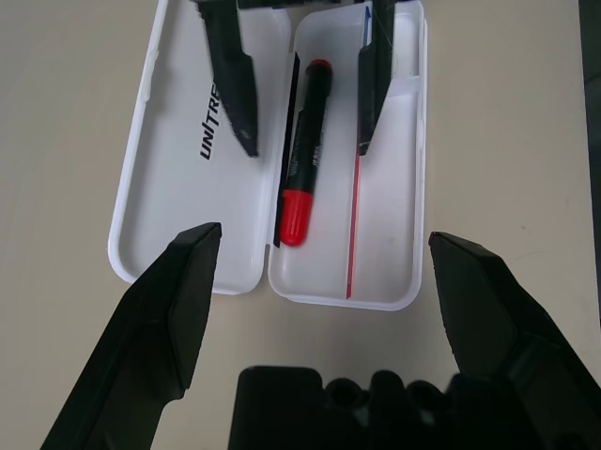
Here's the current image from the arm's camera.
Prompt: Checking: how far is the marker at x=302, y=169 from my camera right now? (Unit: mm) Format: JSON
Response: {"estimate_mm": 226}

Prompt: Tell me the distance from the viewpoint to point x=491, y=169. (Unit: mm) Format: JSON
Response: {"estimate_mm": 201}

Prompt: Along the viewing direction, how far away is point x=237, y=47? (Unit: mm) Format: JSON
Response: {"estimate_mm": 178}

Prompt: Find the depth of point x=464, y=41. (Unit: mm) Format: JSON
Response: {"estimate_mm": 225}

Prompt: For this image, is point x=402, y=208 less than 500 mm away from the camera? Format: JSON
Response: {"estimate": true}

Prompt: Depth estimate for point x=211, y=210, please. (Unit: mm) Format: JSON
Response: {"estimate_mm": 208}

Prompt: How far away does point x=149, y=314 sit from the point where this was shot? (Unit: mm) Format: JSON
Response: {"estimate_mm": 78}

